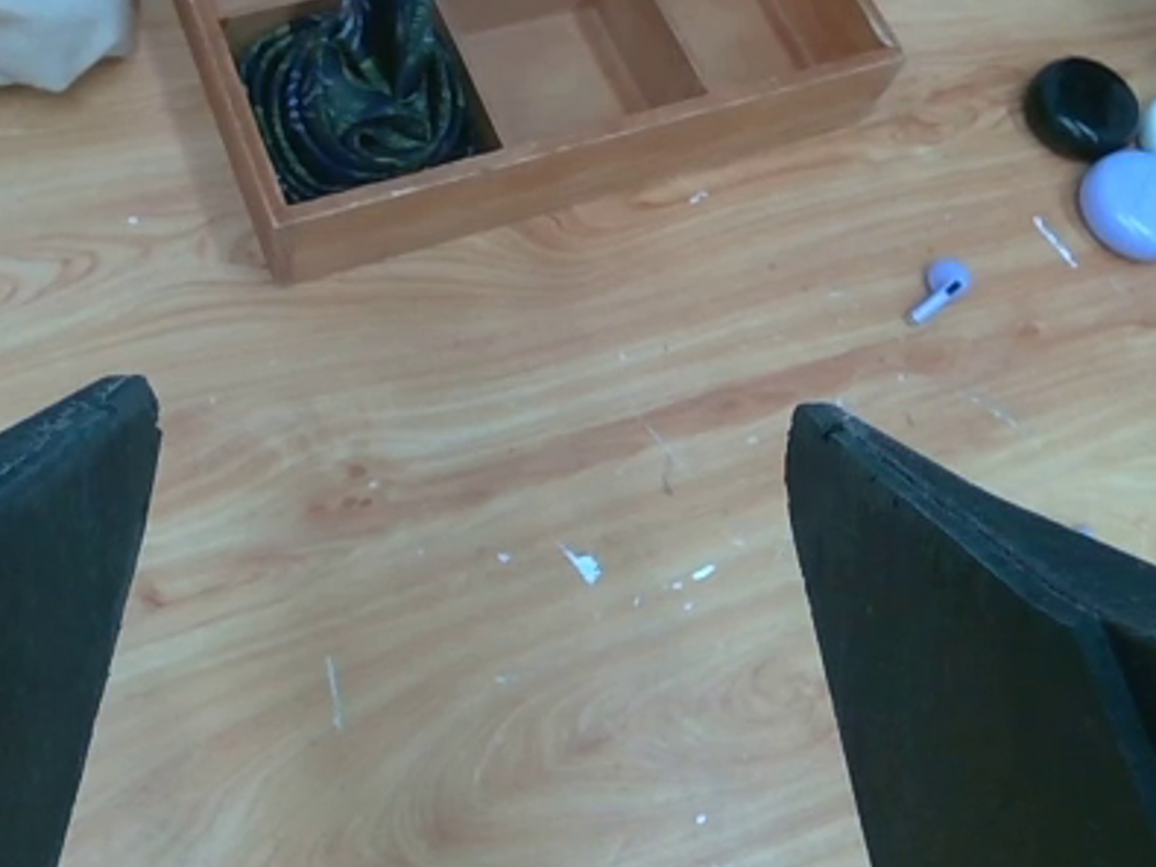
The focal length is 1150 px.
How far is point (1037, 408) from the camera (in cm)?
44.4
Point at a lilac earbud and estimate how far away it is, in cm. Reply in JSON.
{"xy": [949, 276], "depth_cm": 45.5}
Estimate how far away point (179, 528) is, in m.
0.38
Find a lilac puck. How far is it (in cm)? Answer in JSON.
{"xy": [1142, 206], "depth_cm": 46.9}
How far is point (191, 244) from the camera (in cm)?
42.6
